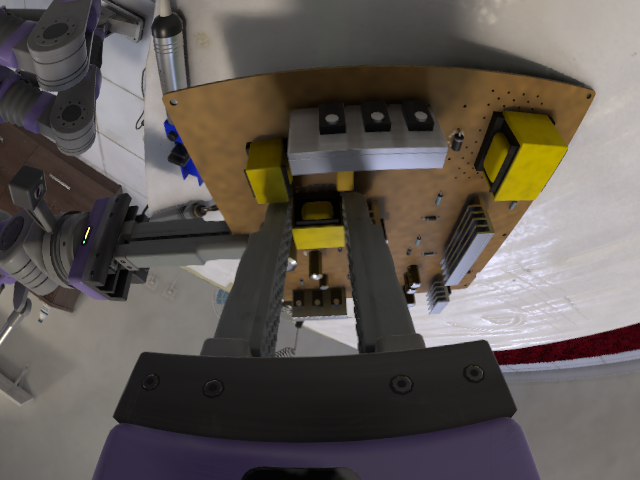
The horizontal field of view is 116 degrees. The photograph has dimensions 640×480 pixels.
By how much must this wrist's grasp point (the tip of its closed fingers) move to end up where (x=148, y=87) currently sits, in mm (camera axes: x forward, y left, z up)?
(38, 135, 105)

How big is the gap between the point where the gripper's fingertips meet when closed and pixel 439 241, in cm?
10.7

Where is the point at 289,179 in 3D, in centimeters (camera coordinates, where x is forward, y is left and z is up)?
(14.2, 1.4, 2.8)

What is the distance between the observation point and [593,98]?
10.5 centimetres

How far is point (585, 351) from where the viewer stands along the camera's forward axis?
1.398 meters

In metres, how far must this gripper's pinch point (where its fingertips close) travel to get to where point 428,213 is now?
0.074

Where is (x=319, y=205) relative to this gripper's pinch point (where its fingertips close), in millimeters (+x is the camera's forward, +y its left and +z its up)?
(-6, -1, 1)

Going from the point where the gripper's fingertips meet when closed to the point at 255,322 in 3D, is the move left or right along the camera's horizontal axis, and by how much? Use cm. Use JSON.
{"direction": "left", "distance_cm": 1.7}

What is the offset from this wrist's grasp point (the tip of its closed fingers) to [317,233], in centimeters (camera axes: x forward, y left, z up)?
(-0.4, 0.0, -1.3)

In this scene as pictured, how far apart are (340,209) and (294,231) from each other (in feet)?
0.087

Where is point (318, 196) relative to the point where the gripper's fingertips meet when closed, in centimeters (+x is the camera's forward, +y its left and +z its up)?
(-0.3, -0.1, 0.6)

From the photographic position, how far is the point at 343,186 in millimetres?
148

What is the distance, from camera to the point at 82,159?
142.2 centimetres

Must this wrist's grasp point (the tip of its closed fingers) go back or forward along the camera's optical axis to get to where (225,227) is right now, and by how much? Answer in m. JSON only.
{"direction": "forward", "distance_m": 0.044}

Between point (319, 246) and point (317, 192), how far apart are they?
1.18 inches

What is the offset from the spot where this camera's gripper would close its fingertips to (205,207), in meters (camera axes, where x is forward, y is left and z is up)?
(0.164, 0.125, 0.019)

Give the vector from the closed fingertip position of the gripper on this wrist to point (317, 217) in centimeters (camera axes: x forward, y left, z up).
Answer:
(-0.8, 0.0, -0.5)

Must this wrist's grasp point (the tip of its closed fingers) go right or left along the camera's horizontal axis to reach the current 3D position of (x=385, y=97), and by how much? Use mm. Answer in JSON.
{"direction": "right", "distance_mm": 28}

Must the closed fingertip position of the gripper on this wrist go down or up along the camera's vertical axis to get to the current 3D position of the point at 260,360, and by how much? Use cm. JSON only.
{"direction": "down", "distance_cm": 4.2}

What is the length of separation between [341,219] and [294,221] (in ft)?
0.079
